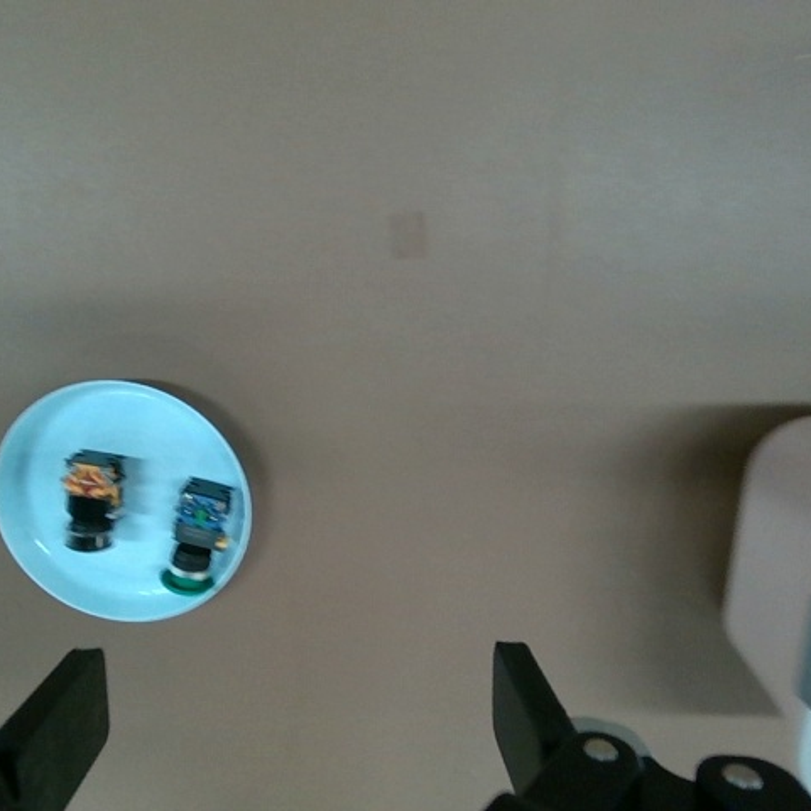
Operator: Report the horizontal and vertical correction that brings the gripper in line with the light blue plate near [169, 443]. Tell me briefly.
Robot: Correction is 118 millimeters left and 13 millimeters up.
